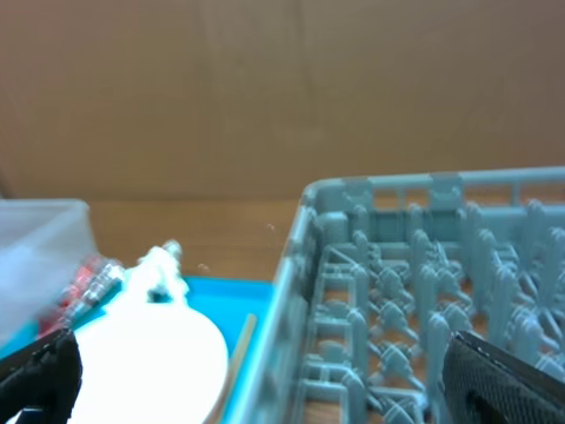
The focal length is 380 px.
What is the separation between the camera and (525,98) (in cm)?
51.5

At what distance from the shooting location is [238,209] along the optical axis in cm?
66.7

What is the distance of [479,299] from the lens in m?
0.365

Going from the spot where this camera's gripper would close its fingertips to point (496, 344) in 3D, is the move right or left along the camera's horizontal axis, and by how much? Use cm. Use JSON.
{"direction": "right", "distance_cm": 17.7}

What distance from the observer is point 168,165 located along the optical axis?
713 mm

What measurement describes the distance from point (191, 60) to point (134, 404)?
49.7 cm

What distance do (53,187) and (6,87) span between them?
22.3 centimetres

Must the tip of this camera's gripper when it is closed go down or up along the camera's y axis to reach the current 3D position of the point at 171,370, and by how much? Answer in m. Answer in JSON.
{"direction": "down", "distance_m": 0.115}

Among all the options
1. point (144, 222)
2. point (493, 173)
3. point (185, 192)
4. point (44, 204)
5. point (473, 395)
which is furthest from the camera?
point (185, 192)

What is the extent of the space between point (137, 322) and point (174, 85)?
15.81 inches

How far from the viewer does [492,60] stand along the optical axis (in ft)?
1.652

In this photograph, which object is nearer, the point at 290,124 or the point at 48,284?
the point at 48,284

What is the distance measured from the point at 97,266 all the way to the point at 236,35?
385 millimetres

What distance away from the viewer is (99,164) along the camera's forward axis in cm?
75.8

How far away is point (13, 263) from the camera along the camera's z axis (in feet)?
1.304

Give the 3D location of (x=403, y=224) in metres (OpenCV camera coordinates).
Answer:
(0.138, 0.014, 0.447)

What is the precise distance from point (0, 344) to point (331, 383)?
366 mm

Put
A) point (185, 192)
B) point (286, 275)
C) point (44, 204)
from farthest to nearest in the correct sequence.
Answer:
point (185, 192), point (44, 204), point (286, 275)

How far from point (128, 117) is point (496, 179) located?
59.2 centimetres

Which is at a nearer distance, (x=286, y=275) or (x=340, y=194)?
(x=286, y=275)

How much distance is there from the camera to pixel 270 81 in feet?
1.928

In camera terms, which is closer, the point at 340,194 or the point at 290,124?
the point at 340,194

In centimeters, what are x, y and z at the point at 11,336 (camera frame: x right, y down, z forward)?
(-30.5, 14.0, 40.9)

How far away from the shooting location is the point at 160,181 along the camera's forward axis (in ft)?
2.416

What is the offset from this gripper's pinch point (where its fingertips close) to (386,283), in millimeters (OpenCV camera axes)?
(111, 38, 302)

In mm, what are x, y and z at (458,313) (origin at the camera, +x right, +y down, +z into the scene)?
(151, 88, 338)

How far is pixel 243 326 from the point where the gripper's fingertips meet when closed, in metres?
0.315
